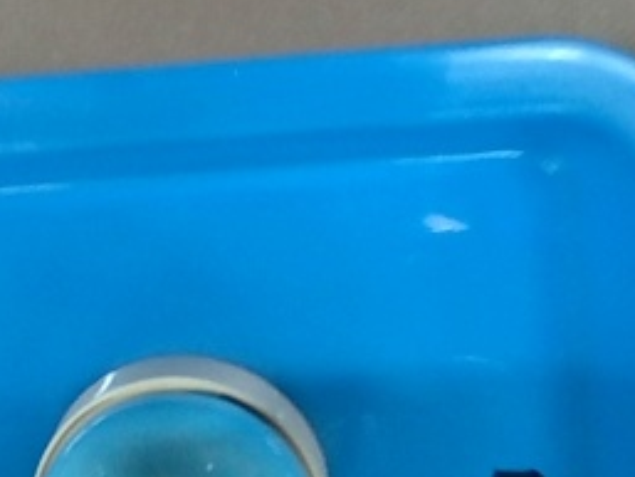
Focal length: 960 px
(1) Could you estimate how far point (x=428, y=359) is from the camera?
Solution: ~21.4 cm
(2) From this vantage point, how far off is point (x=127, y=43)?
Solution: ~20.1 cm
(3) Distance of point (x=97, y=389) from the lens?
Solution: ~20.7 cm
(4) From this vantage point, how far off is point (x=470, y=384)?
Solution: ~21.5 cm
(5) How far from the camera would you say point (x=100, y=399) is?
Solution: ~20.3 cm
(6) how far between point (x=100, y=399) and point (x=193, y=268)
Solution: ~3.4 cm
